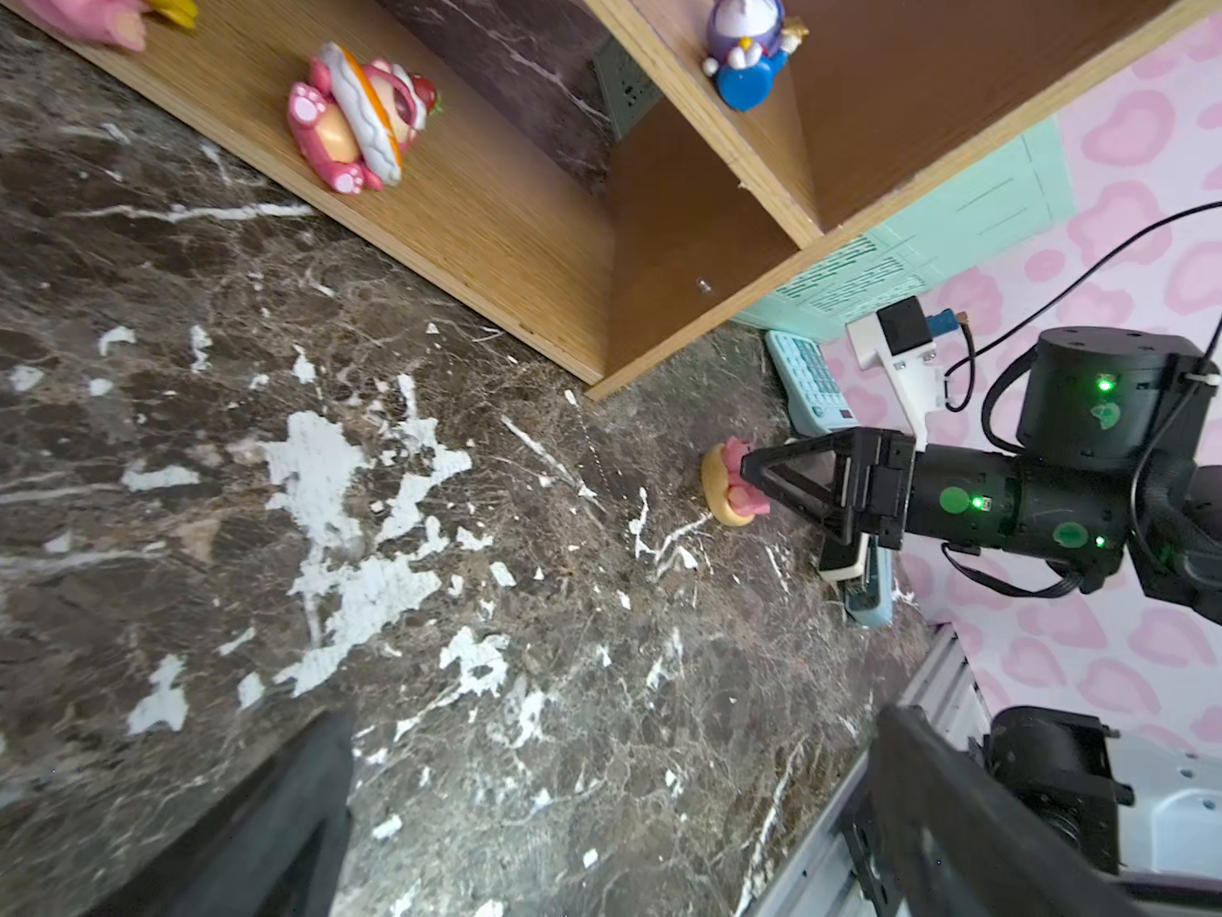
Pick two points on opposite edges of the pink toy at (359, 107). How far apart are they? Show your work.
Physical size ≈ 5.8 cm
Edge pixels: (321, 177), (386, 61)
Size in the image = √((386 - 321)² + (177 - 61)²) = 133 px
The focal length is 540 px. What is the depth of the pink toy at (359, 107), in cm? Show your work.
Distance = focal length · physical size / size in the image = 540 · 5.8 / 133 = 23.5 cm
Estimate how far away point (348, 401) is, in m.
0.249
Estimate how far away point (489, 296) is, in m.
0.302
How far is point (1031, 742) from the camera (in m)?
0.383
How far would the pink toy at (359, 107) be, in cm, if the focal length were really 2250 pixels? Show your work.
Distance = focal length · physical size / size in the image = 2250 · 5.8 / 133 = 98.1 cm
